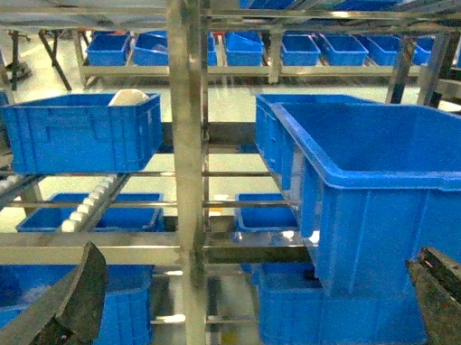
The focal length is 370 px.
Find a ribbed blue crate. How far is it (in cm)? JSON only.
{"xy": [70, 133], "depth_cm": 85.8}
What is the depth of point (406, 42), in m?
1.138
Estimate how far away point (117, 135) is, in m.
0.868
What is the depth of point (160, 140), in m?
1.201
